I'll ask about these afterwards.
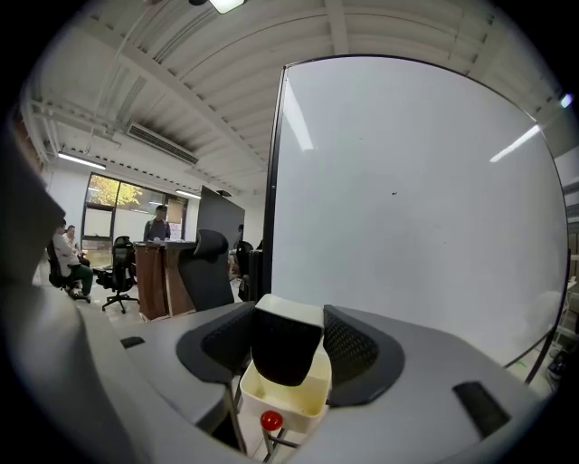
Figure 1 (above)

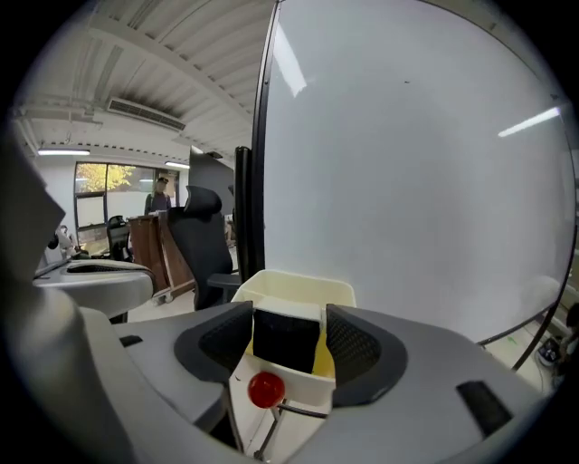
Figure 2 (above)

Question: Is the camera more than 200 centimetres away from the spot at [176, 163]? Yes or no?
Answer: yes

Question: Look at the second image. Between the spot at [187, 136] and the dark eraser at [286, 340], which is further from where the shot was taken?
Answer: The spot at [187, 136] sits farther back.

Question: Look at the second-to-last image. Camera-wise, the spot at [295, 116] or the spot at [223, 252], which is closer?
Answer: The spot at [295, 116] is in front.

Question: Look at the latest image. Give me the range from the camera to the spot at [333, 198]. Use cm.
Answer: It's 15.8 centimetres away.

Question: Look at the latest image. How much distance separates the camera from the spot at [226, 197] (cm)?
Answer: The spot at [226, 197] sits about 179.9 centimetres away.

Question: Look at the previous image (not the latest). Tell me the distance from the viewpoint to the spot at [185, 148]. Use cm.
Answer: The camera is 226.0 centimetres from the spot at [185, 148].

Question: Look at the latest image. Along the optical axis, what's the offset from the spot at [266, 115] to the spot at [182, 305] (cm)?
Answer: Something like 117.1 centimetres.

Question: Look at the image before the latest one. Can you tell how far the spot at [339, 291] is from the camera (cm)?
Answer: Maybe 19.8 centimetres.

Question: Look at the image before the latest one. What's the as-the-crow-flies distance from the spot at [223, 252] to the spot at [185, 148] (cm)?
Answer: Looks like 292.2 centimetres.

